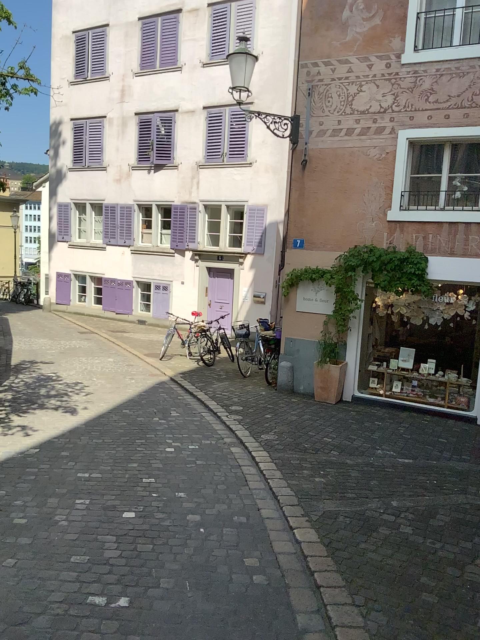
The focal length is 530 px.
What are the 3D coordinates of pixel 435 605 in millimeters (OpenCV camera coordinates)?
(1008, 1491, 2760)

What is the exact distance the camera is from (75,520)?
348cm

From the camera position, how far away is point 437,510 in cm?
398

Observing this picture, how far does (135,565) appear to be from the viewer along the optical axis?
2.95m

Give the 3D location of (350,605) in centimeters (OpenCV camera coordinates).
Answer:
(55, 146, 269)

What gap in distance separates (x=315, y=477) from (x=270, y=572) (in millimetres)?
1726

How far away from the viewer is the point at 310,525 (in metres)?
3.67

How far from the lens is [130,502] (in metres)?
3.86

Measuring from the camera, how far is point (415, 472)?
191 inches

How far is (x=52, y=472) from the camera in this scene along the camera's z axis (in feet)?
14.3

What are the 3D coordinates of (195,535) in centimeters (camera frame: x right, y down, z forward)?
(-30, 140, 342)

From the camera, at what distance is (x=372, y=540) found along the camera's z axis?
137 inches

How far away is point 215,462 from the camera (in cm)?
498

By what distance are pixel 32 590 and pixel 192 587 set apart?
79 centimetres
